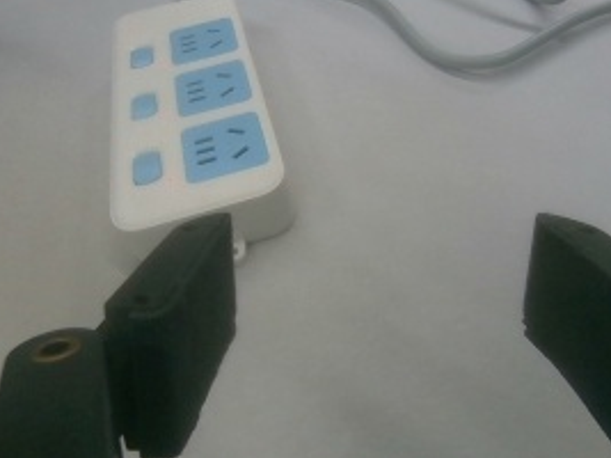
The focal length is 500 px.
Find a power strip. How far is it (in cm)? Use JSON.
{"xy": [195, 154], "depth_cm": 20.8}
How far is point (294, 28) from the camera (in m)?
0.313
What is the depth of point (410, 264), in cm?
20.2
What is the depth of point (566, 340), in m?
0.086
